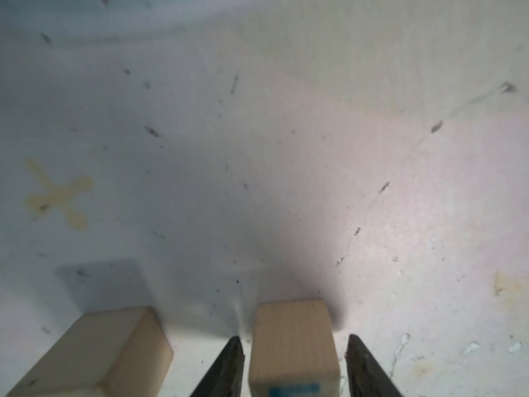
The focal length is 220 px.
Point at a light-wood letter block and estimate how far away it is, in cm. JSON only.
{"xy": [293, 339], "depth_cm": 7.8}
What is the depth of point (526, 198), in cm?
7.8
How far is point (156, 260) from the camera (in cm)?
8.0
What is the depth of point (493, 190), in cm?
7.6
